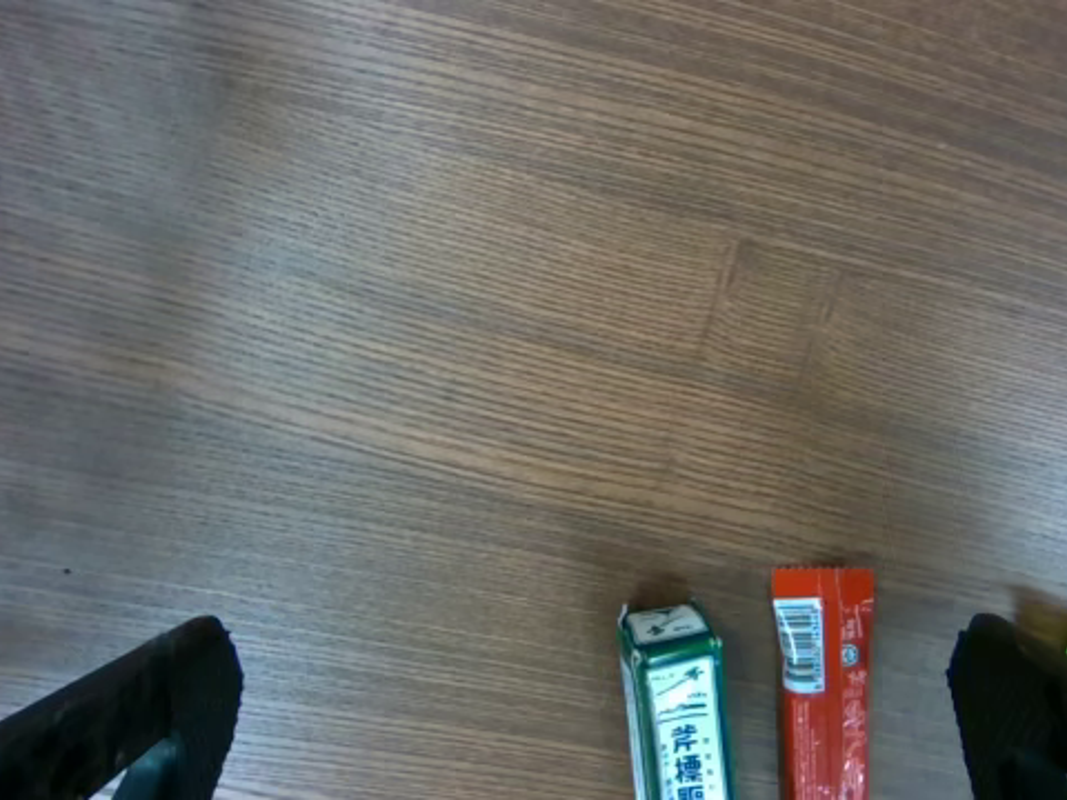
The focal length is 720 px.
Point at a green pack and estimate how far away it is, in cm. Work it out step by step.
Location: (670, 645)
Opposite edges: (626, 707), (726, 698)
Size in pixels = sqrt((726 - 626)**2 + (707 - 698)**2) = 100 px
Actual size ~ 3.2 cm
Distance = focal length * actual size / size in pixels = 720 * 3.2 / 100 = 23.0 cm
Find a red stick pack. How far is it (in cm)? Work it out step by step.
Location: (823, 598)
Opposite edges: (783, 684), (865, 684)
Size in pixels = 865 - 783 = 82 px
Actual size ~ 2.9 cm
Distance = focal length * actual size / size in pixels = 720 * 2.9 / 82 = 25.5 cm
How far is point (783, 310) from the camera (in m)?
0.243
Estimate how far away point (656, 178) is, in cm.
23.3
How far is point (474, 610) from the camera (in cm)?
24.3
